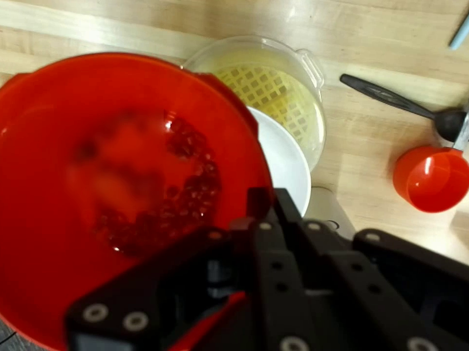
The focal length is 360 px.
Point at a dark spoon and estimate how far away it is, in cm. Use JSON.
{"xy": [448, 118], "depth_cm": 39.4}
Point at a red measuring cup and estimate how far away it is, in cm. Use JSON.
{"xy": [433, 169], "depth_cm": 42.8}
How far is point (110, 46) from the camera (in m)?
0.39
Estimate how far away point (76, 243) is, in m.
0.20
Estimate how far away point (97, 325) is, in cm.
8.1
